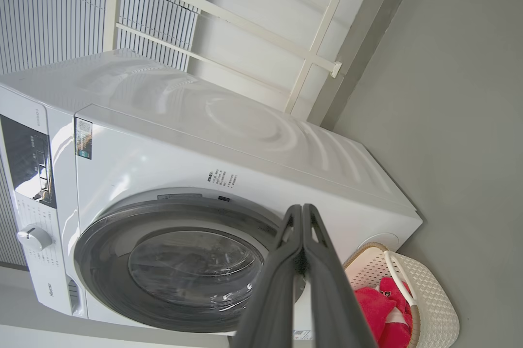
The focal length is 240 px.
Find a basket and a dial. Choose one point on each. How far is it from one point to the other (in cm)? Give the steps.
Basket: at (431, 299), depth: about 41.4 cm
Dial: at (35, 236), depth: about 44.5 cm
Gap across the image: about 75.2 cm
Depth gap = 44.5 - 41.4 = 3.1 cm
Straight-line distance = sqrt(gap across the image^2 + depth gap^2) = sqrt(75.2^2 + 3.1^2) = 75.3 cm
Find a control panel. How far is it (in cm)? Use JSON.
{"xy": [28, 163], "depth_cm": 37.9}
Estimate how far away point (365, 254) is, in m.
0.56
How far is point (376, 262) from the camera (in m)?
0.57
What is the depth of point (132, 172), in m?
0.40
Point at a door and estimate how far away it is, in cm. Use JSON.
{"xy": [188, 265], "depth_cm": 59.9}
